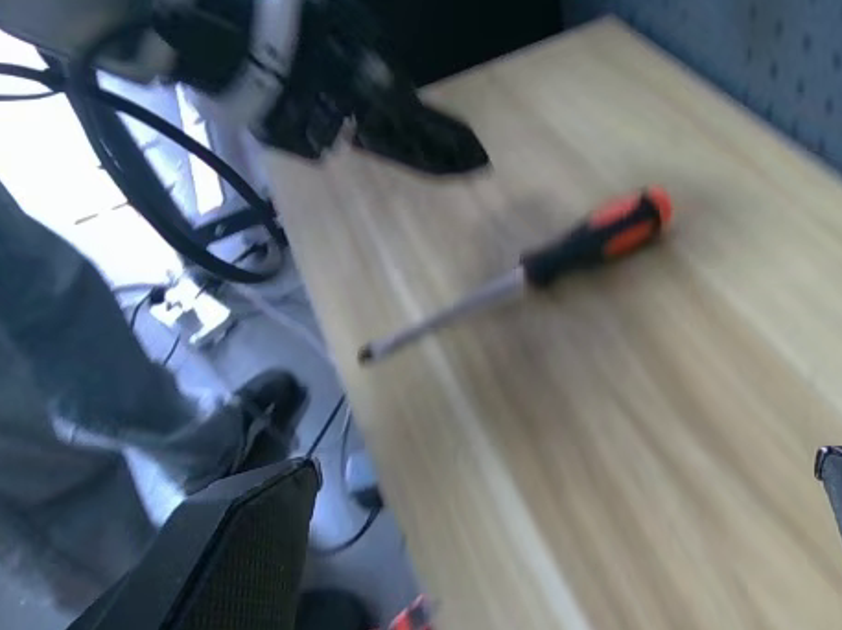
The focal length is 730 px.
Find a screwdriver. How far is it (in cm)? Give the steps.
Location: (629, 221)
Opposite edges: (357, 358), (670, 201)
Apparent size = √((670 - 357)² + (358 - 201)²) = 350 px
True size ≈ 18.2 cm
Distance = focal length · true size / apparent size = 730 · 18.2 / 350 = 38.0 cm
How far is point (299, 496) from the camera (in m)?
0.096
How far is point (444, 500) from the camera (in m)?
0.313
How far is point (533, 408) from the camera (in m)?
0.333
